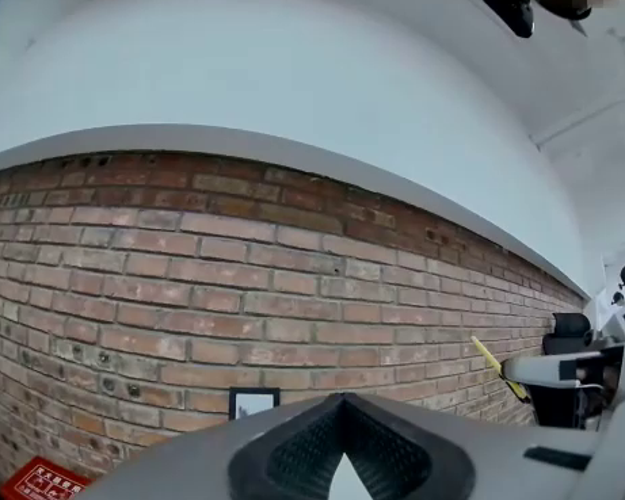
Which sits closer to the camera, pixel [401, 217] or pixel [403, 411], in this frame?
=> pixel [403, 411]
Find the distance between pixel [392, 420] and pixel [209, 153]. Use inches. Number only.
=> 26.0
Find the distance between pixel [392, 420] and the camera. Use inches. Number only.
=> 2.4
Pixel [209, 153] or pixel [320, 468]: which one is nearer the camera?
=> pixel [320, 468]
